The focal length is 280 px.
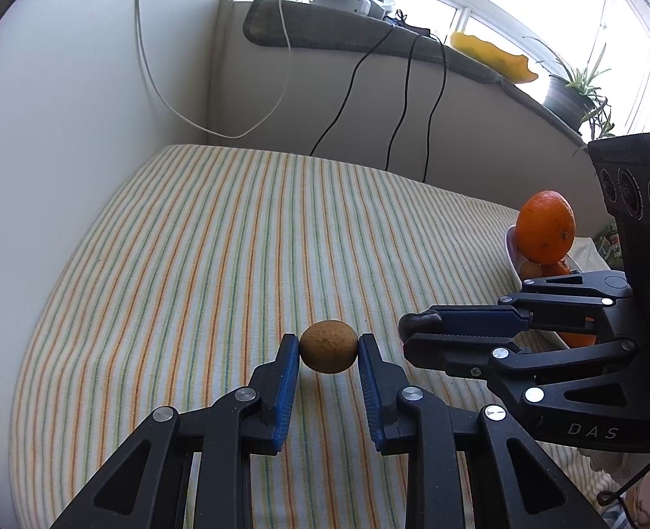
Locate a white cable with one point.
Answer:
(154, 85)

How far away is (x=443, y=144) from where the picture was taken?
0.42m

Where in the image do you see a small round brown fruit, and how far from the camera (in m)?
(328,346), 0.108 m

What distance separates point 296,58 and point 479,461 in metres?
0.44

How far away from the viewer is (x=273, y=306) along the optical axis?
0.500 ft

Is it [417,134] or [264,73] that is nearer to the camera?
[264,73]

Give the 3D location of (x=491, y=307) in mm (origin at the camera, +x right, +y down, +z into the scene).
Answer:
(84, 21, 119)

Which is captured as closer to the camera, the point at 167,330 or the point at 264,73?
the point at 167,330

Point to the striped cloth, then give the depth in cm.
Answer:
(200, 264), 16.0 cm

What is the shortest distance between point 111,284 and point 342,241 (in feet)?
0.54

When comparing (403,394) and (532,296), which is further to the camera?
(532,296)

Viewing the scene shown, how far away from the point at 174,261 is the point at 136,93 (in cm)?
17.2

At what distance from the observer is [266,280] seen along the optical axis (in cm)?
16.4

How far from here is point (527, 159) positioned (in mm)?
426

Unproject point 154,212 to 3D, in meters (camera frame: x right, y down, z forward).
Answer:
(-0.132, -0.040, 0.180)

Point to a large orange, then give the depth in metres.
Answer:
(544, 226), 0.182 metres

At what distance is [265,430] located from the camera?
2.59 inches

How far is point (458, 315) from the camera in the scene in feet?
0.41

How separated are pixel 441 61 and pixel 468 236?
0.961ft

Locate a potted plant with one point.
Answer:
[571, 93]

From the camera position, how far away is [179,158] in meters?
0.23

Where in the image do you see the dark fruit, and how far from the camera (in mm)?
(417,322), 127 mm

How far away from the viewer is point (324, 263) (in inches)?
7.22
